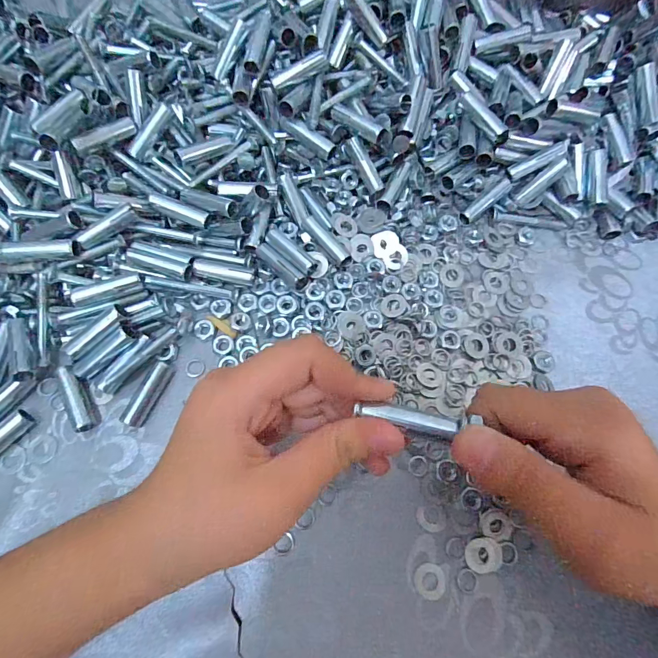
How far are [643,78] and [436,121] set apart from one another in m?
0.145

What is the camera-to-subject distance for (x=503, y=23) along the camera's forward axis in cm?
29.2

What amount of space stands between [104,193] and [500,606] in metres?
0.329

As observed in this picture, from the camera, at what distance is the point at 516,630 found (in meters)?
0.200

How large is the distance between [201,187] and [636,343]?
1.011ft

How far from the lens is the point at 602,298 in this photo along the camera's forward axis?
0.272 meters

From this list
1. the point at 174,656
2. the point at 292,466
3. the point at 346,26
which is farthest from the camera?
the point at 346,26

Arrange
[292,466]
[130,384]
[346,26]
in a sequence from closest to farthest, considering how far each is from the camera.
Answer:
[292,466]
[130,384]
[346,26]

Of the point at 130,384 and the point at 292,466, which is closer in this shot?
the point at 292,466

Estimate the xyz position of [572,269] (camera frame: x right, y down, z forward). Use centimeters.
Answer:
(17.2, -4.2, 27.9)

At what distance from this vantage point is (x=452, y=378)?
0.245 m

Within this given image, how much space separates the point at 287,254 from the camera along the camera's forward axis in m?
0.255

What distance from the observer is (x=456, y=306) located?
0.262 m

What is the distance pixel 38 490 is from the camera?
0.217 m

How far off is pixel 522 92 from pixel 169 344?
0.300 m

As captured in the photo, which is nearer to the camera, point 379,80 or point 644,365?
point 644,365

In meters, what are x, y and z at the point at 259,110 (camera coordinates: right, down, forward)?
(-0.049, -0.155, 0.281)

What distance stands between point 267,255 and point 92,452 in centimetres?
15.4

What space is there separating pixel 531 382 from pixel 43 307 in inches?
11.68

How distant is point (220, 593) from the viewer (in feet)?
0.655

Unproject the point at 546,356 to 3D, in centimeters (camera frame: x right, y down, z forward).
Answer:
(13.7, 1.8, 24.9)

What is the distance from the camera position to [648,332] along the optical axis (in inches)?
10.31
